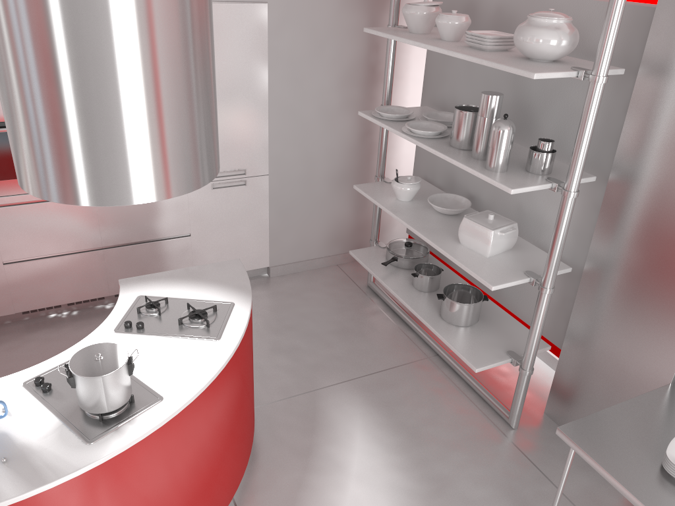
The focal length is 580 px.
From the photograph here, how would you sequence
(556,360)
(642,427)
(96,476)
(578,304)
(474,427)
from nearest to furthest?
1. (96,476)
2. (642,427)
3. (578,304)
4. (474,427)
5. (556,360)

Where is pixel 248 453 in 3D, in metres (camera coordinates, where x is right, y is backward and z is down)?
(-0.44, -2.87, 0.99)

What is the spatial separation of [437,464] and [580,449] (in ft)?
3.10

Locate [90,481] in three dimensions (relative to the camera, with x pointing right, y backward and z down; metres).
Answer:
(-0.79, -1.86, 0.73)

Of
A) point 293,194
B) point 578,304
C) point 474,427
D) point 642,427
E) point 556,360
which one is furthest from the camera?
point 293,194

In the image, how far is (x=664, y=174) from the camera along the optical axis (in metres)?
2.51

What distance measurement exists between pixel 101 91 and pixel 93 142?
5.8 inches

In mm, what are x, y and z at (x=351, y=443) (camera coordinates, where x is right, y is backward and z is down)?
(73, -3143, 1026)

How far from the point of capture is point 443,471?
118 inches

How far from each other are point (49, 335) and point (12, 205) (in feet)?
2.89

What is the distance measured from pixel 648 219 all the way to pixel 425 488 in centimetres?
165

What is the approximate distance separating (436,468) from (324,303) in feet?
5.45

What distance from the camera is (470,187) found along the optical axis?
381 cm

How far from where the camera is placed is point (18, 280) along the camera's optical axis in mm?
3820

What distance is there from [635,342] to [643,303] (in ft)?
0.68

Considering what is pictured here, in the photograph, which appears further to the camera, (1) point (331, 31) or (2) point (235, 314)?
(1) point (331, 31)

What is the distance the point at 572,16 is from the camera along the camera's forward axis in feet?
9.44

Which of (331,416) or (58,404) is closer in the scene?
(58,404)

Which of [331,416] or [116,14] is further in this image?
[331,416]

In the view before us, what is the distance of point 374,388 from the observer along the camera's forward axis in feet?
11.7

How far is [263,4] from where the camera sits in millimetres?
3752

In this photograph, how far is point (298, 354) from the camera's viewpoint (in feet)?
12.5

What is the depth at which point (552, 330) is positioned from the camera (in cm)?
336
